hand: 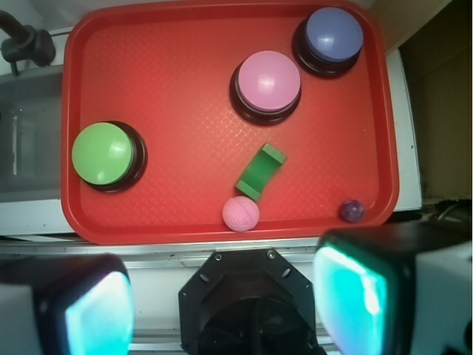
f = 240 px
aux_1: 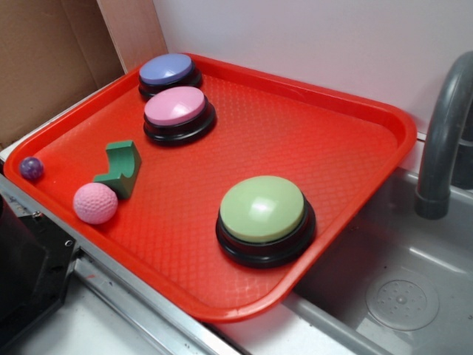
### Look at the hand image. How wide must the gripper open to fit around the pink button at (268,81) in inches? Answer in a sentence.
The true width of the pink button at (268,81) is 2.8 inches.

